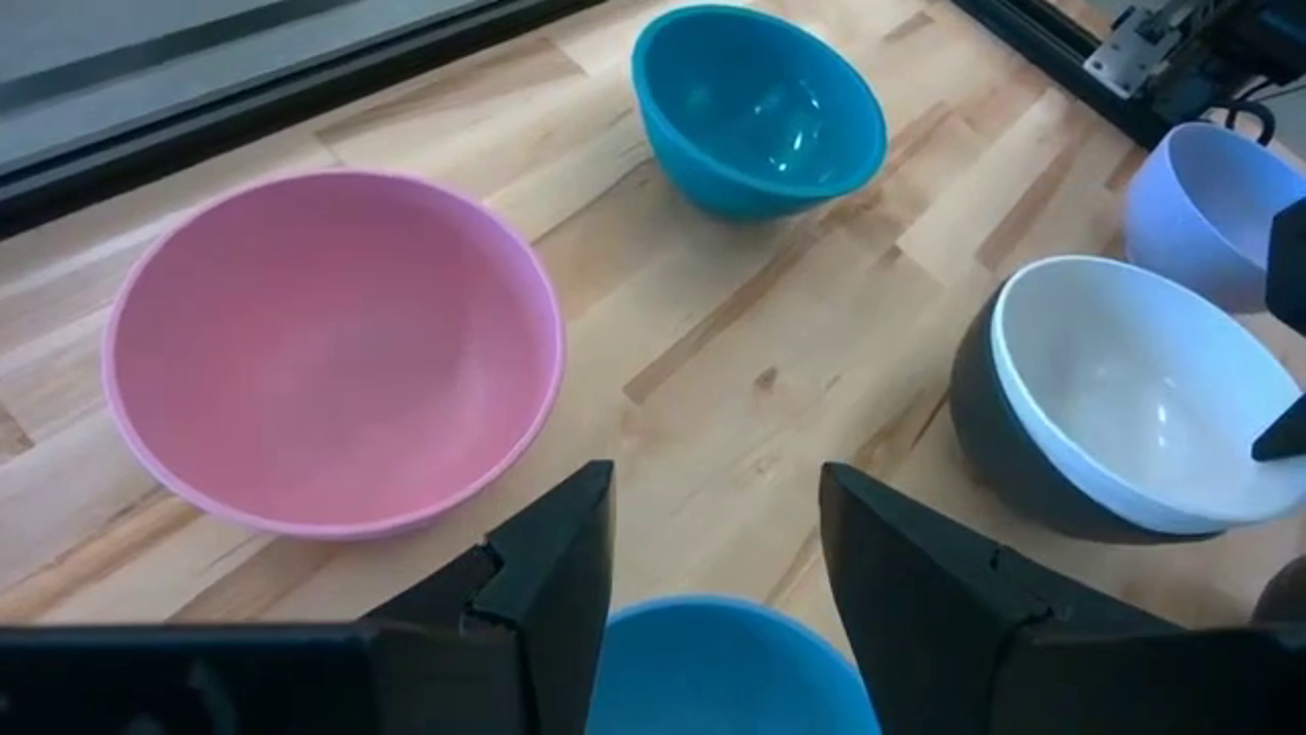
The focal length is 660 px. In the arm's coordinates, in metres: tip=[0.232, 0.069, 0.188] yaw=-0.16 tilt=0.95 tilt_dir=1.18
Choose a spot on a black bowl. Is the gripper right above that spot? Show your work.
Black bowl: pixel (1021, 480)
Where the gripper would land: (541, 666)
Error right in the image ≈ 0.213 m
Error up in the image ≈ 0.083 m
Image right, in the arm's axes = (cos(yaw), sin(yaw)) = (cos(-0.16), sin(-0.16)) = (0.987, -0.159)
Image up, in the arm's axes = (-sin(yaw), cos(yaw)) = (0.159, 0.987)
Move = error right × image right + error up × image up = 0.213 × (0.987, -0.159) + 0.083 × (0.159, 0.987) = (0.223, 0.048) m
Goal = tip + move = (0.232, 0.069) + (0.223, 0.048) = (0.455, 0.117) m
Length of the move = √(0.223² + 0.048²) = 0.228 m
Lined up (within 0.02 m)? 0.228 ≥ 0.02, so no
